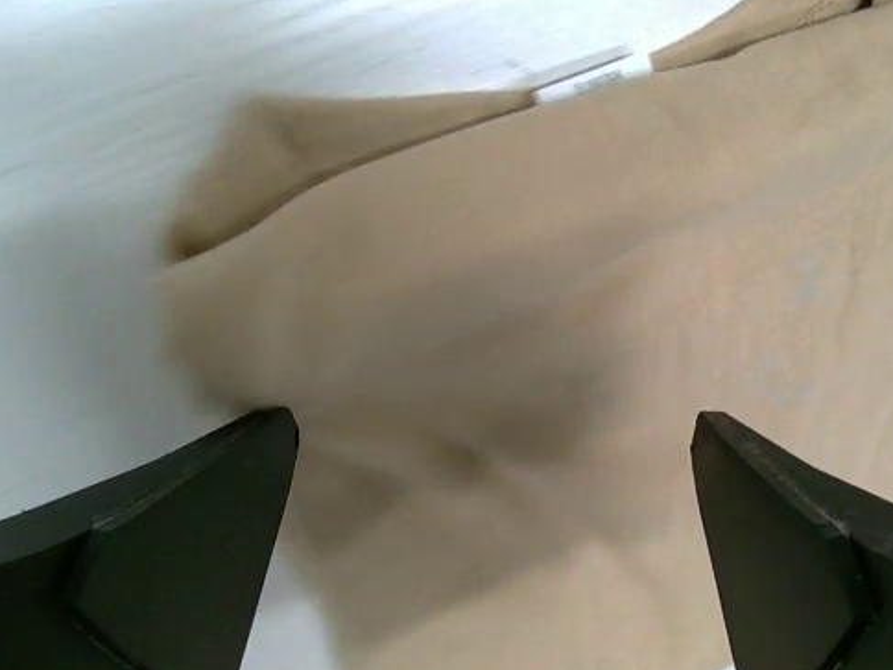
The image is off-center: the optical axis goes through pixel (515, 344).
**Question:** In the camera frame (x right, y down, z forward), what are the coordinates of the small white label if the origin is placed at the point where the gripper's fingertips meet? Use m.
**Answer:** [0.034, -0.084, 0.026]

